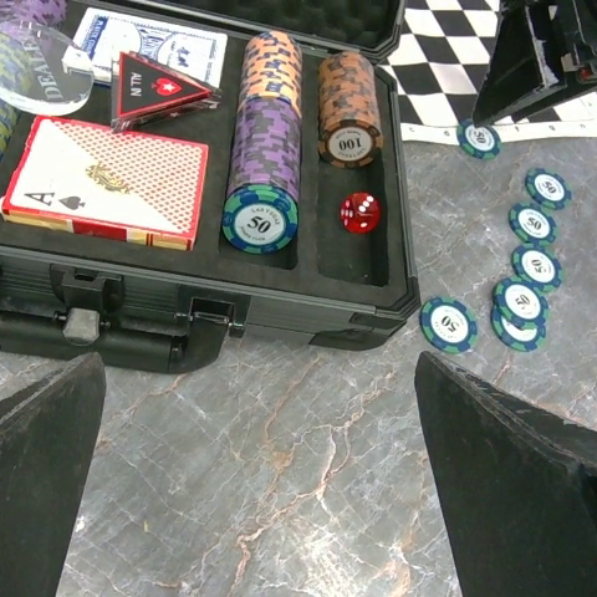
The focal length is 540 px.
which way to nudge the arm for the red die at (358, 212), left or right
right

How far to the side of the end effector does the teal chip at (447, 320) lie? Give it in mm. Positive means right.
122

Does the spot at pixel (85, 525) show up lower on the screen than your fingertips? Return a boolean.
true

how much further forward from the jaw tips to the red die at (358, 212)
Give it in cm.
15.8

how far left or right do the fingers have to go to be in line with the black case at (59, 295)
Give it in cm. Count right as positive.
-10.0

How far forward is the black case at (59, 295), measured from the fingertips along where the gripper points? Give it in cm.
9.0

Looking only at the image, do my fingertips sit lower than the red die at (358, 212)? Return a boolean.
true

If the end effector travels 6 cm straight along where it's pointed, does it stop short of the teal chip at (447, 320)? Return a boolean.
true

